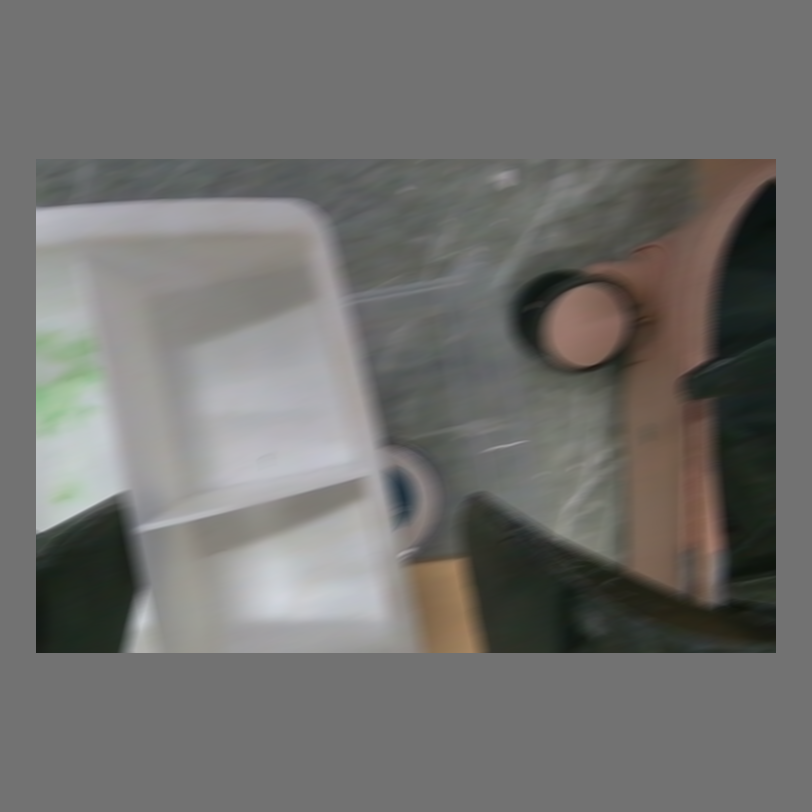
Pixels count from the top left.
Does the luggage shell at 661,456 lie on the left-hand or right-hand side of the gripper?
right
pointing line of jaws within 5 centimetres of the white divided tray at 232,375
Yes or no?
Yes
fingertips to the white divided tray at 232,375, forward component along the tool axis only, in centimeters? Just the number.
4.0
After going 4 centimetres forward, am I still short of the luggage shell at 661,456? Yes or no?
Yes
